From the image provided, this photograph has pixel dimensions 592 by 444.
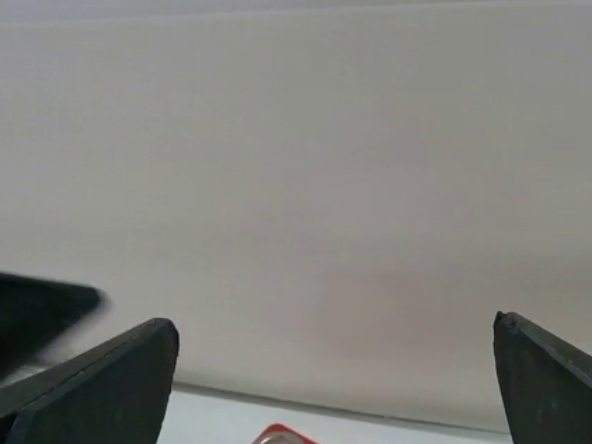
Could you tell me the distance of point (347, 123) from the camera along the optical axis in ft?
2.06

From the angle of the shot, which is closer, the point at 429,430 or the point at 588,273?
the point at 588,273

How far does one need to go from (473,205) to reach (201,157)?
13.41 inches

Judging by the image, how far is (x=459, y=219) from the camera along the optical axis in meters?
0.63

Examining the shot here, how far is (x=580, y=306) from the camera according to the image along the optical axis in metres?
0.62

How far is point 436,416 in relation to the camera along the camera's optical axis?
0.78 metres

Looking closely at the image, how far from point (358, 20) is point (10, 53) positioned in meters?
0.46

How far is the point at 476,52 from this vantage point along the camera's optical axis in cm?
54.8

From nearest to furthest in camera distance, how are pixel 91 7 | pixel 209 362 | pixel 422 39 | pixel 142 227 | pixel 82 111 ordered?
pixel 422 39
pixel 91 7
pixel 82 111
pixel 142 227
pixel 209 362

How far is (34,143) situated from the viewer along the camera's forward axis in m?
0.81

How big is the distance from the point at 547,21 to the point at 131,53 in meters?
0.47

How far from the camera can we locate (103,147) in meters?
0.77

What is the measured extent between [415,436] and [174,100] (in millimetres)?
548

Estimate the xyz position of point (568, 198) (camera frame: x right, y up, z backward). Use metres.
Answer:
(0.296, 0.027, -0.577)

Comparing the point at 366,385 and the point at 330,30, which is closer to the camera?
the point at 330,30

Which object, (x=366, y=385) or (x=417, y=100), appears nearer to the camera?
(x=417, y=100)

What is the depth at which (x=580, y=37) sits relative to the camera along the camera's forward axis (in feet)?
1.67

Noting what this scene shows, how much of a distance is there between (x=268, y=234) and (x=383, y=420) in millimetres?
325

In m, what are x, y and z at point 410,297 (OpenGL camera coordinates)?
(0.148, -0.098, -0.703)

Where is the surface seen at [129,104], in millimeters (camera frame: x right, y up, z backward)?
(-204, 146, -722)

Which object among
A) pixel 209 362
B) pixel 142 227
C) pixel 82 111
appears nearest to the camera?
pixel 82 111

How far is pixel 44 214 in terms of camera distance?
862mm

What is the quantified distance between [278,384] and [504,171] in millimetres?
480
